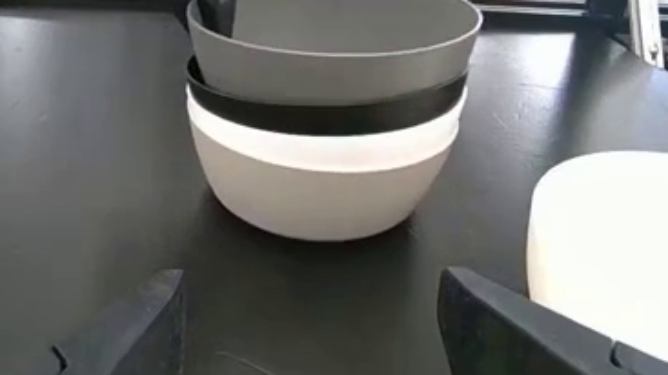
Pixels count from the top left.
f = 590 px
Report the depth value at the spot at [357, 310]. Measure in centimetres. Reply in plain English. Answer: It's roughly 30.4 centimeters from the lens.
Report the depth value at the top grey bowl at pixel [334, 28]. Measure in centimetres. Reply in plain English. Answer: It's roughly 40.5 centimeters from the lens.
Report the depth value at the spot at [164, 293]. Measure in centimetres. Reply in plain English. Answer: It's roughly 9.1 centimeters from the lens.
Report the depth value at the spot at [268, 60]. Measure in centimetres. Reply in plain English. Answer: It's roughly 27.1 centimeters from the lens.
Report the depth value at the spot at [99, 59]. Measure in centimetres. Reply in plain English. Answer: It's roughly 55.1 centimeters from the lens.
